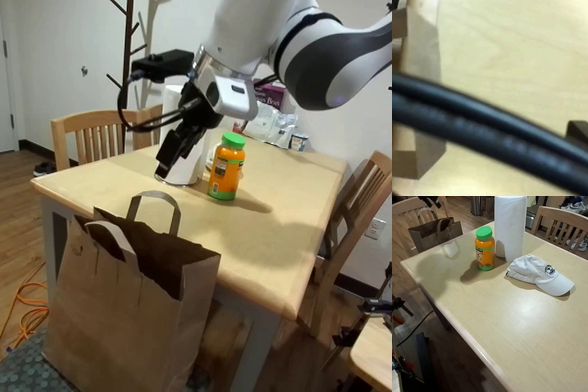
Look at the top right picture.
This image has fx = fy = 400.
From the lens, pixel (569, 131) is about 18.6 centimetres away.
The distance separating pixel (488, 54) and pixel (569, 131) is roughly 21.0 centimetres.
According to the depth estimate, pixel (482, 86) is 38.2 centimetres from the camera.
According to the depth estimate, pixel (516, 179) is 39.6 centimetres from the camera.
